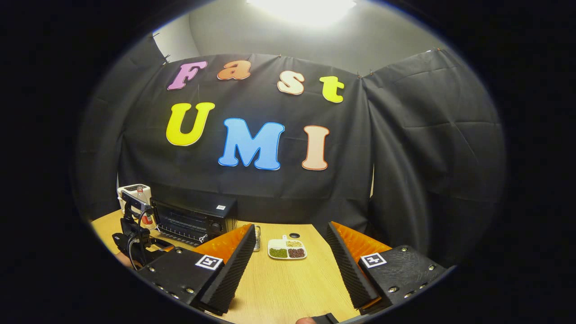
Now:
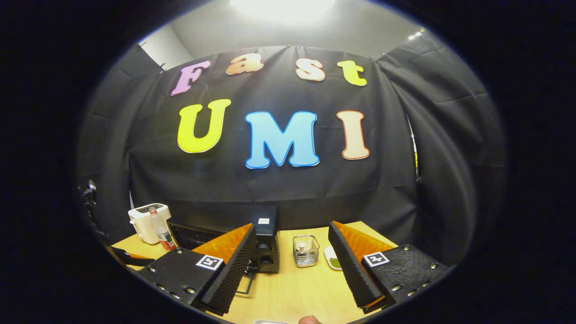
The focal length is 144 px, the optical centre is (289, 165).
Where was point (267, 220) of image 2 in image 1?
[223, 207]
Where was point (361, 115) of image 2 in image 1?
[326, 131]
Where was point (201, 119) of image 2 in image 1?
[188, 117]
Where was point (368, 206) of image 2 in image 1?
[320, 212]
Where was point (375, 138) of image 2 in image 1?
[336, 153]
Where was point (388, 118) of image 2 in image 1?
[354, 135]
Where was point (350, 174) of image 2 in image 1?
[306, 182]
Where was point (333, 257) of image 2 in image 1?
[274, 248]
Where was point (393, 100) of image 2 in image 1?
[364, 120]
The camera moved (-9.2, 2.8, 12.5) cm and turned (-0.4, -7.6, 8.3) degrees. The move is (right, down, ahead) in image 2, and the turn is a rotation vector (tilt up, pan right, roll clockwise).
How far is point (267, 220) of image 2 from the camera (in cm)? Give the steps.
Same point in image 1: (223, 207)
Lens distortion: too large to triangulate
Depth ≈ 38.1 cm
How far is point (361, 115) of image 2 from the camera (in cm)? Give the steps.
Same point in image 1: (326, 131)
Lens distortion: too large to triangulate
Depth ≈ 69.3 cm
